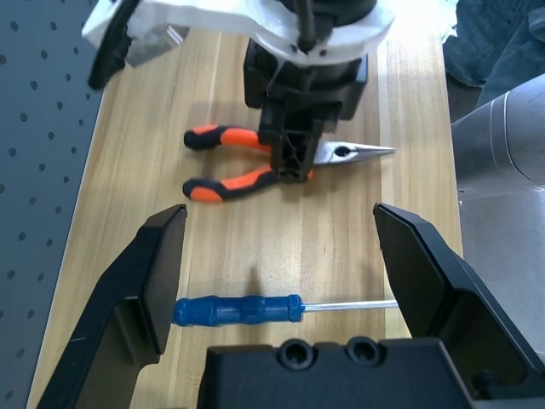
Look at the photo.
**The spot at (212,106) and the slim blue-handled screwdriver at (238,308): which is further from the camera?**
spot at (212,106)

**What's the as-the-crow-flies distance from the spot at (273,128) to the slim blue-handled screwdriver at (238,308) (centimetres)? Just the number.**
12.2

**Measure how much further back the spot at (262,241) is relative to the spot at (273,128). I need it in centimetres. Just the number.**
6.2

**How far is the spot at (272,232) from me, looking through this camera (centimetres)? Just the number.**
25.2

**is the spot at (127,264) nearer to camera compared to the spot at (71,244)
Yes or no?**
yes

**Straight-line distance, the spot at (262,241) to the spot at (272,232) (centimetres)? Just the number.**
1.0

